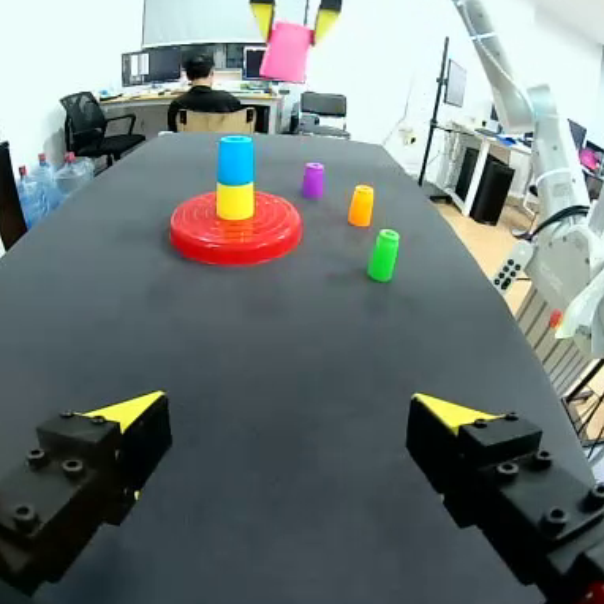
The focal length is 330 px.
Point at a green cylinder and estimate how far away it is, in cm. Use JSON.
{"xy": [386, 247], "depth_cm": 34.5}
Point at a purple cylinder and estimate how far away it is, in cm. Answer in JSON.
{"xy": [312, 171], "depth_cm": 52.3}
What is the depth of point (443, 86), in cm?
224.9
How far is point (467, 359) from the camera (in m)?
0.272
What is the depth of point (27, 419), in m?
0.179
